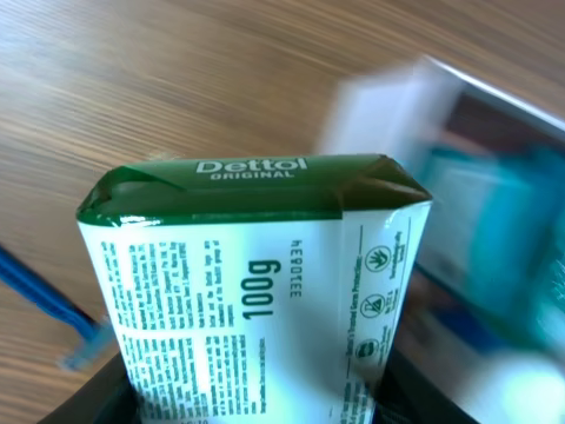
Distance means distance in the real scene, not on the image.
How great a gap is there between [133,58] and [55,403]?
0.740 feet

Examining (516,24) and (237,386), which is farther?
(516,24)

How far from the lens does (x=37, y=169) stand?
0.687 feet

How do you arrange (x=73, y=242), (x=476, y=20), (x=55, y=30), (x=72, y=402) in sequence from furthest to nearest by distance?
(x=476, y=20) → (x=73, y=242) → (x=55, y=30) → (x=72, y=402)

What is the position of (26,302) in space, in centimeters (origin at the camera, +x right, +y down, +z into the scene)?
(-15.7, 5.5, 22.4)

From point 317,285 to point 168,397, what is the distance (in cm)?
3.5

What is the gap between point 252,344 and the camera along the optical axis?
0.211 ft

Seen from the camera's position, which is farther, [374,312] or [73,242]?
[73,242]

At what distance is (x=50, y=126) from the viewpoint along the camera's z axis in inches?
8.12

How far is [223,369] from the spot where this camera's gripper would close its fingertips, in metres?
0.030

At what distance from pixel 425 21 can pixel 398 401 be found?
0.237 m

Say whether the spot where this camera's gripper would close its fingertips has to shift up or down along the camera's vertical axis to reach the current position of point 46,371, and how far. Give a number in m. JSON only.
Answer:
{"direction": "down", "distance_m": 0.069}

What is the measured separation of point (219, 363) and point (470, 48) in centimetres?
25.7

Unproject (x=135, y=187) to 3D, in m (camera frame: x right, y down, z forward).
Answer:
(-0.023, -0.004, 0.059)

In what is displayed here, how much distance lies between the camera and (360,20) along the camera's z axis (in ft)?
0.749

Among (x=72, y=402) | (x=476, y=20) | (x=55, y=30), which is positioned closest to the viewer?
(x=72, y=402)

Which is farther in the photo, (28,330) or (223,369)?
(28,330)

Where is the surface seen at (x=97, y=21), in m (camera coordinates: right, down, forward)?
(-0.100, -0.103, 0.200)

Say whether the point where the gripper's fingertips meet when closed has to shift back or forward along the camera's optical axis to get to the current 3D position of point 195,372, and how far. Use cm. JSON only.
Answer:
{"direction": "back", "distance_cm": 2.9}

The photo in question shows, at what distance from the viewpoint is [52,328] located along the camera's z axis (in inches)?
9.10

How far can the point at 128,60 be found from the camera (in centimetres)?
20.7

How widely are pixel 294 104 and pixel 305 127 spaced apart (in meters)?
0.016

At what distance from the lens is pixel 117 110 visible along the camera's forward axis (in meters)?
0.212

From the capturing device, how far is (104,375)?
67 millimetres

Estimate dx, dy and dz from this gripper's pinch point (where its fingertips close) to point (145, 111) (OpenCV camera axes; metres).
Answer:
(-0.073, -0.092, 0.120)

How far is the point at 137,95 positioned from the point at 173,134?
0.095 feet

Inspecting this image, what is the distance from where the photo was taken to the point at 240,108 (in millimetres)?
225
